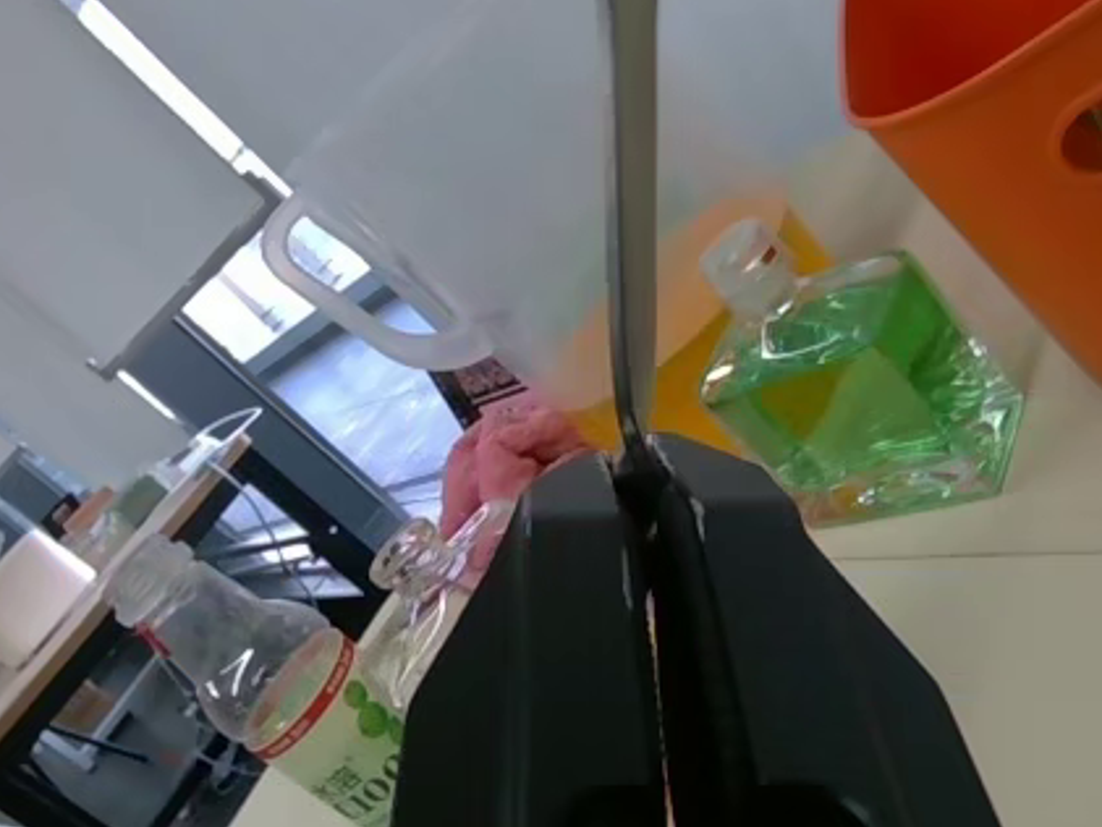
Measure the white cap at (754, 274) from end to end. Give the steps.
True span ≈ 3.5 cm
Edges: (725, 234), (778, 305)
Apparent span = √((778 − 725)² + (305 − 234)²) = 89 px
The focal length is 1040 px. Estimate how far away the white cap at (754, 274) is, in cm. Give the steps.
Distance = focal length × true span ÷ apparent span = 1040 × 3.5 ÷ 89 = 40.9 cm
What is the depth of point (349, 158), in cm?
48.7
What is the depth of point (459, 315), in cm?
53.5
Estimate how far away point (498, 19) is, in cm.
45.5
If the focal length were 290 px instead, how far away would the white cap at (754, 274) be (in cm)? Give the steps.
Distance = focal length × true span ÷ apparent span = 290 × 3.5 ÷ 89 = 11.4 cm
